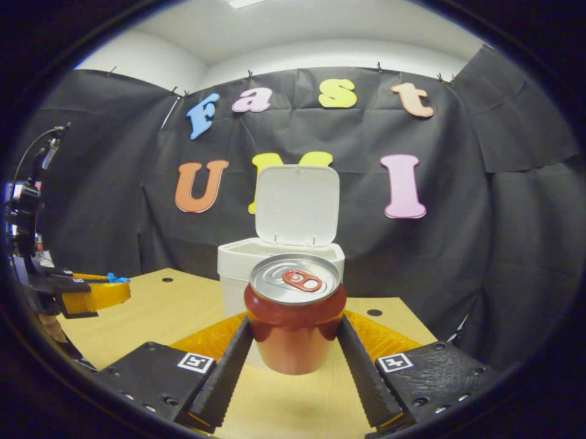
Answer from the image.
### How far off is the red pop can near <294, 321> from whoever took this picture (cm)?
It's roughly 9.0 cm from the lens.

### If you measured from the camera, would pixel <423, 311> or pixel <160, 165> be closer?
Should be pixel <423, 311>.

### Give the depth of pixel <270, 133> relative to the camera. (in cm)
Maybe 84.8 cm.

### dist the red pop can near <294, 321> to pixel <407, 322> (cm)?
60.4 cm or so.

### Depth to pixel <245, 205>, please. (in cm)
About 84.3 cm.

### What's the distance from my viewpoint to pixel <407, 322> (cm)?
The camera is 46.1 cm from pixel <407, 322>.

